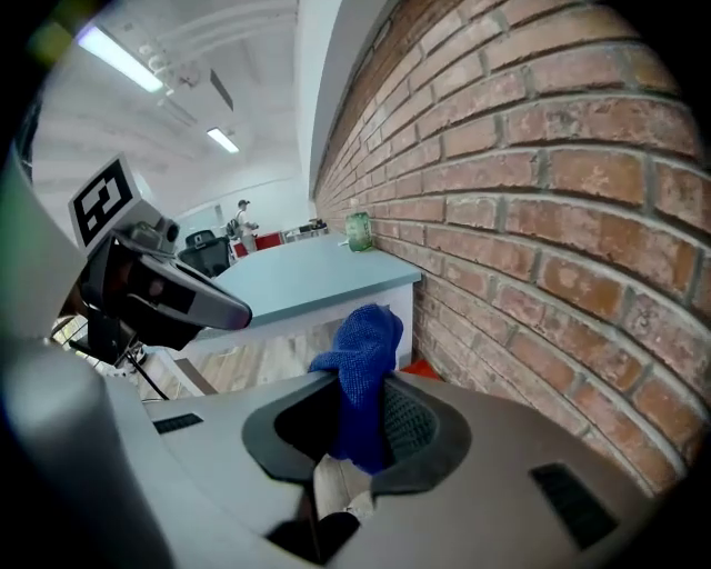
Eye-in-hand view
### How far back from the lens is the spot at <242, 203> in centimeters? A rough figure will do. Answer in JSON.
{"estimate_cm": 340}

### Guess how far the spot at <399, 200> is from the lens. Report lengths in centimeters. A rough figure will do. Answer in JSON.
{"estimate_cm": 44}

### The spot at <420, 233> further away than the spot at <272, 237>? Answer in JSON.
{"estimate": false}

